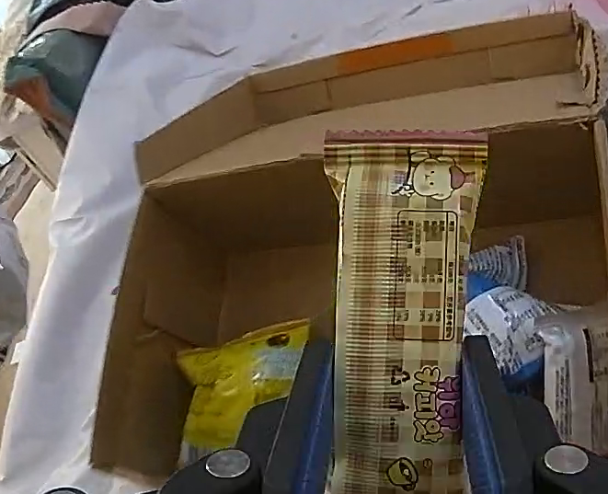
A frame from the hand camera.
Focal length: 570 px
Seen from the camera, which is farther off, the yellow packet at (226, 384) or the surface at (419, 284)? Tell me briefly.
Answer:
I'd go with the yellow packet at (226, 384).
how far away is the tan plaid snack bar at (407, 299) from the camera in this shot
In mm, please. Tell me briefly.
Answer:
115 mm, roughly.
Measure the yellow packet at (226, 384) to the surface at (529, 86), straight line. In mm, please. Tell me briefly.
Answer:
Roughly 273 mm in a straight line.
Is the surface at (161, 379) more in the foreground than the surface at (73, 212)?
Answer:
yes
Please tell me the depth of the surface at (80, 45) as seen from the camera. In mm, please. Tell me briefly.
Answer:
620 mm, roughly.
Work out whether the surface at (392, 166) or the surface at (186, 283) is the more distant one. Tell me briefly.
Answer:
The surface at (186, 283) is deeper.
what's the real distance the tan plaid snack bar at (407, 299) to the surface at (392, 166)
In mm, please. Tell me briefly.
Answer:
Best guess: 29 mm.
